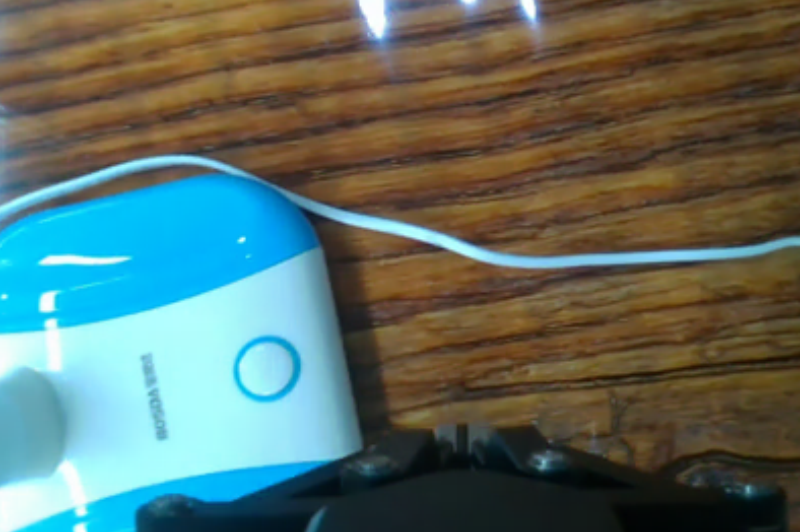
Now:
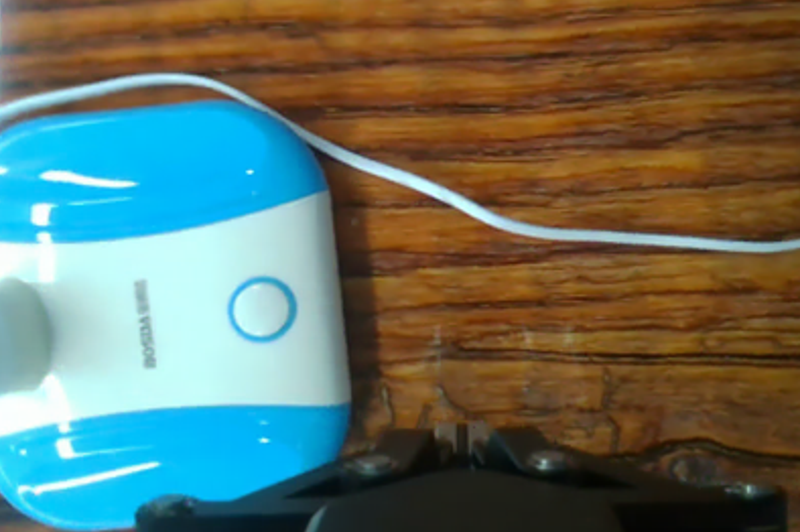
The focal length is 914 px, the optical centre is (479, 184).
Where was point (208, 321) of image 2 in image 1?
[214, 386]
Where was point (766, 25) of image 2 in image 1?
[718, 42]
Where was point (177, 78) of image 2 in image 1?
[167, 159]
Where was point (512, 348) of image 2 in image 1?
[517, 382]
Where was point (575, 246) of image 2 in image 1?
[566, 273]
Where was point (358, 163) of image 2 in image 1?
[347, 218]
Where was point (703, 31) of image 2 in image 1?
[660, 54]
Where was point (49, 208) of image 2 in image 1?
[54, 294]
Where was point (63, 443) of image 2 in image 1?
[80, 528]
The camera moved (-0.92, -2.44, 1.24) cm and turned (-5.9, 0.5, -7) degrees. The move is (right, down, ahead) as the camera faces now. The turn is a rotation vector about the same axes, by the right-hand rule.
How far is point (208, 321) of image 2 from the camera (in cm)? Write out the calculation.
Same point in image 1: (214, 386)
Lens distortion: small
Corrected for the turn = (214, 386) rotated by (5.9, -0.5, 7) degrees = (193, 256)
Shift in y = 256 - 321 = -65 px
Pixels from centre = 256 - 184 = 72 px
Depth = (focal length × move down - pixels from centre × move ahead) / shift = (914 × (-2.44) - 72 × 1.24) / (-65) = (-2230.16 - 89.28) / (-65) = -2319.44 / (-65) = 35.7 cm
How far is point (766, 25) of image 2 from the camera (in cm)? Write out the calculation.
Same point in image 1: (718, 42)
Lens distortion: small
Corrected for the turn = (718, 42) rotated by (5.9, -0.5, 7) degrees = (736, -25)
Shift in y = -25 - 25 = -50 px
Pixels from centre = -25 - 184 = -209 px
Depth = (focal length × move down - pixels from centre × move ahead) / shift = (914 × (-2.44) - (-209) × 1.24) / (-50) = (-2230.16 - (-259.16)) / (-50) = -1971 / (-50) = 39.4 cm
